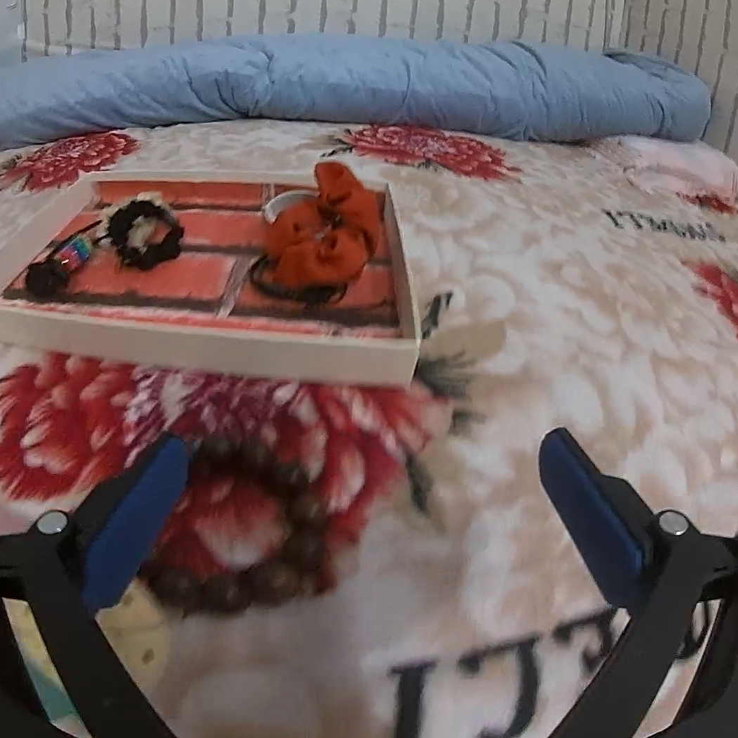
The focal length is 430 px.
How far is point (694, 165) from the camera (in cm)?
67.9
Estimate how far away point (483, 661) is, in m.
0.122
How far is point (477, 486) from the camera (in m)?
0.197
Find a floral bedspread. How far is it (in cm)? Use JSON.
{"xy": [708, 356], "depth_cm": 27.7}
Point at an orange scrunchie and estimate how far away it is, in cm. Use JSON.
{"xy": [322, 239], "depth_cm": 29.1}
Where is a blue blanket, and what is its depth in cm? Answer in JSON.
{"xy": [517, 90], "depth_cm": 70.9}
